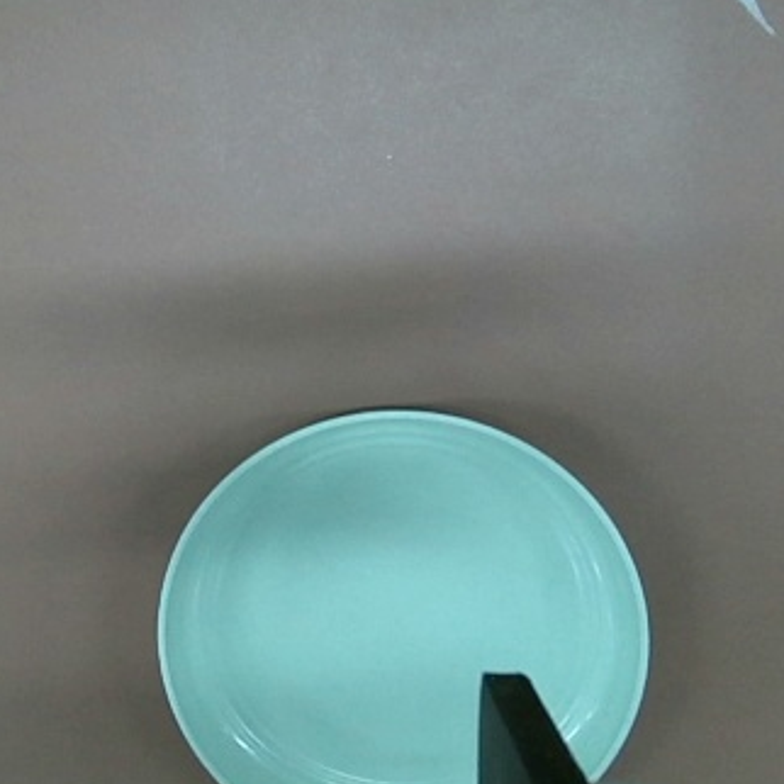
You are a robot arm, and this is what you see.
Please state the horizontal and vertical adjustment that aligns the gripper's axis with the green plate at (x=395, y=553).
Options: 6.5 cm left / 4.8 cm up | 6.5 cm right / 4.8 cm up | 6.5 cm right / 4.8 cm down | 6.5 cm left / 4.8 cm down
6.5 cm right / 4.8 cm down

